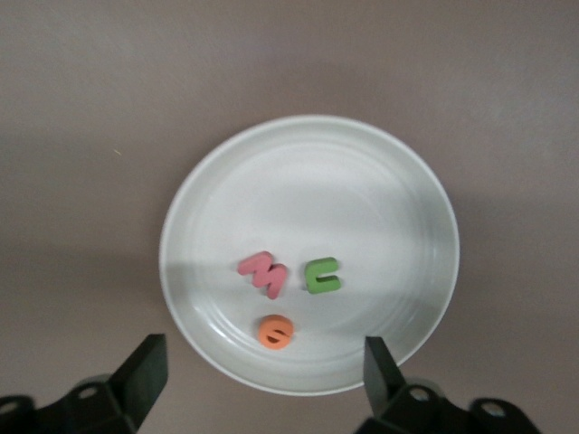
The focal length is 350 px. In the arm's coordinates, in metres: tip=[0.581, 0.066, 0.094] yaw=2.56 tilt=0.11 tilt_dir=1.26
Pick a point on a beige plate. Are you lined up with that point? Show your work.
Beige plate: pixel (308, 163)
Spot straight below the gripper: (271, 275)
Offset right in the image: about 0.026 m
Offset up in the image: about 0.078 m
Image right, in the arm's axes = (cos(yaw), sin(yaw)) = (cos(2.56), sin(2.56)) = (-0.836, 0.549)
Image up, in the arm's axes = (-sin(yaw), cos(yaw)) = (-0.549, -0.836)
Move = offset right * image right + offset up * image up = 0.026 * (-0.836, 0.549) + 0.078 * (-0.549, -0.836) = (-0.065, -0.051) m
Target = tip + move = (0.581, 0.066) + (-0.065, -0.051) = (0.516, 0.015) m
Distance to move = sqrt((-0.065)^2 + (-0.051)^2) = 0.083 m
Lined up (within 0.02 m)? 0.083 >= 0.02, so no
